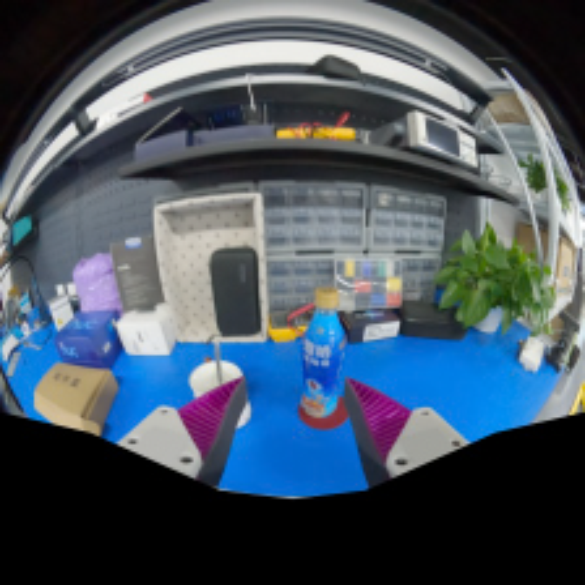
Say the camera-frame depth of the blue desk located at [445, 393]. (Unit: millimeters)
about 355 millimeters
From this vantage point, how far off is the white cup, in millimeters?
about 339 millimeters
